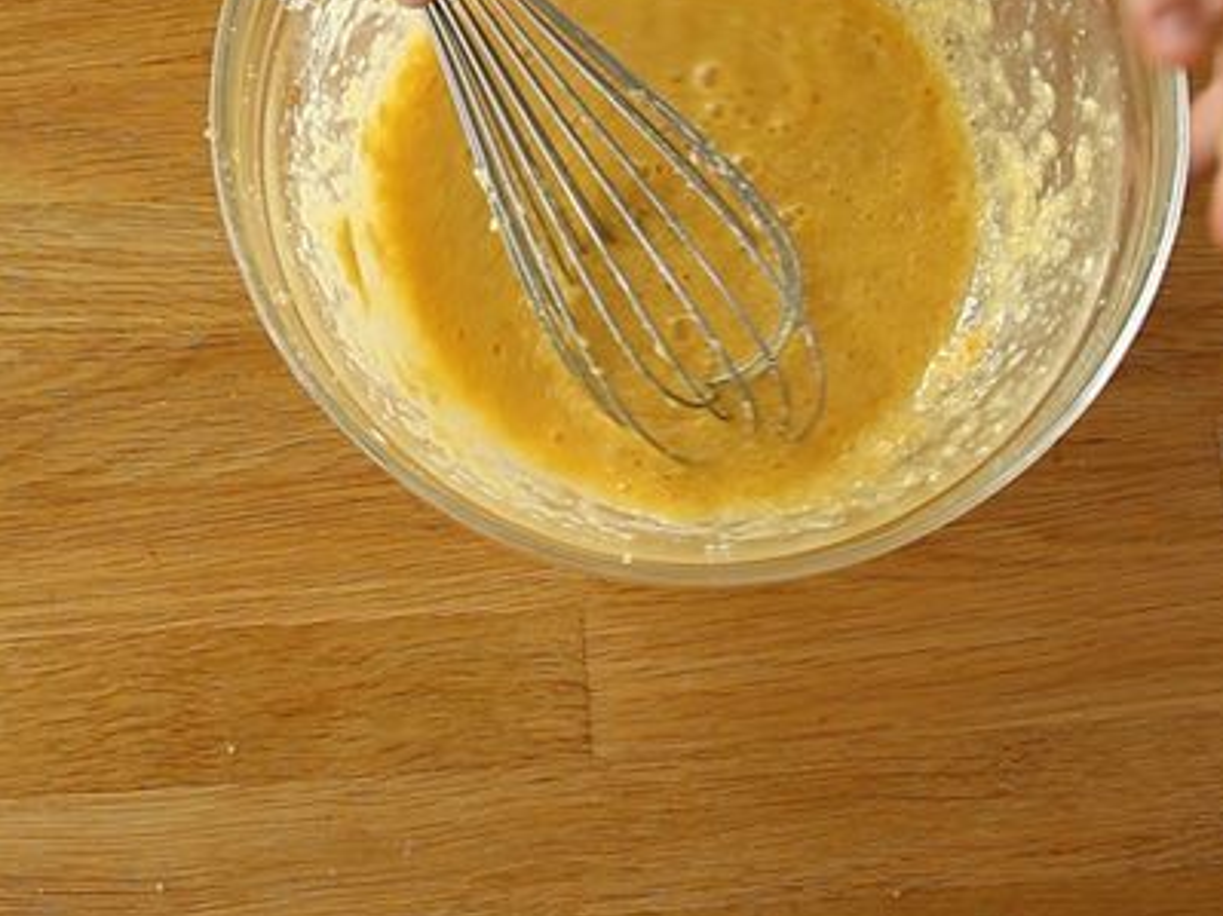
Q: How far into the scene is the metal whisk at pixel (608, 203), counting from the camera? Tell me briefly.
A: The depth is 68.9 centimeters.
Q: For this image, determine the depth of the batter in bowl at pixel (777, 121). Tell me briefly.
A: The depth is 70.7 centimeters.
